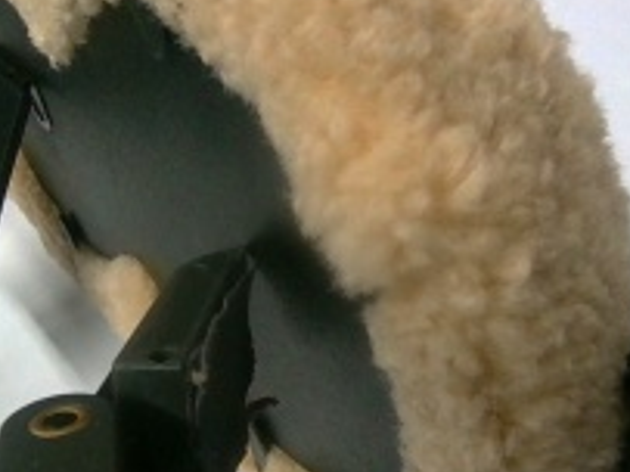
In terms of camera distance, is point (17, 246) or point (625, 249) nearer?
point (625, 249)

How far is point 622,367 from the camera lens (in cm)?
7.5

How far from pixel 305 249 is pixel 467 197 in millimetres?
27

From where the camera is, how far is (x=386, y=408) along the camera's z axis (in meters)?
0.09

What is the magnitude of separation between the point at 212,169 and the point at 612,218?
5.4 centimetres

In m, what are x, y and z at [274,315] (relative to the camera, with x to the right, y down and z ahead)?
(-0.006, 0.013, 0.107)

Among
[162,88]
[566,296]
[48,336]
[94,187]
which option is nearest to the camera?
[566,296]

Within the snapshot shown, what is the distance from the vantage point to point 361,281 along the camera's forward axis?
0.07 meters

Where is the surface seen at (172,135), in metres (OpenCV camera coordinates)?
(-0.022, -0.015, 0.104)

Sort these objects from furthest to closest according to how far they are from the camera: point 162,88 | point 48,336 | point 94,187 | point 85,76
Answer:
point 48,336, point 94,187, point 85,76, point 162,88

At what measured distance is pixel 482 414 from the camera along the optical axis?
72mm

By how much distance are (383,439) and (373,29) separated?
0.06 metres

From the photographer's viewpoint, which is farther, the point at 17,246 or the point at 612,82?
the point at 17,246

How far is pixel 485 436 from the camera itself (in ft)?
0.24

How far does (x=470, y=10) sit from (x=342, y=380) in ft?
0.17

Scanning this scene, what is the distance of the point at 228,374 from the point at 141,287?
105mm

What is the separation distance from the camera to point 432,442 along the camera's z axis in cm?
7.6

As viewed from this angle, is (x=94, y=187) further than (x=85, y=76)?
Yes

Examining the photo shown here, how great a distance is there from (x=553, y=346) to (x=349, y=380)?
3.1 cm

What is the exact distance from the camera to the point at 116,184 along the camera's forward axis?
0.16 metres

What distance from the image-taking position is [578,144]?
0.07 metres

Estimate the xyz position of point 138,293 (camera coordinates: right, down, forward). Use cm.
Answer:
(-4.7, 1.6, 18.2)

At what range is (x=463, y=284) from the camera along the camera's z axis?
68 mm
